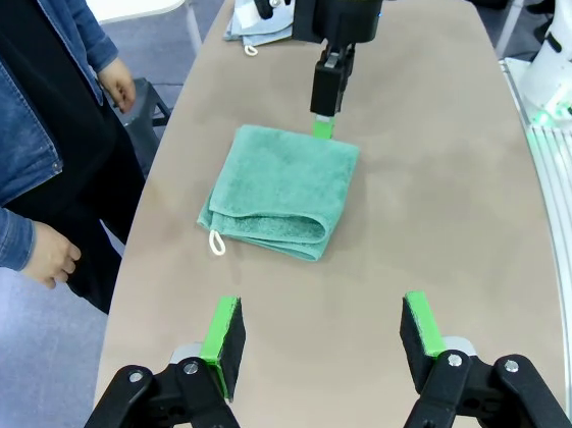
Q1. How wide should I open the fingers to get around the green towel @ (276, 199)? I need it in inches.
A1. 7.0 inches.

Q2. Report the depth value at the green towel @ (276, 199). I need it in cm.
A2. 48.6 centimeters.

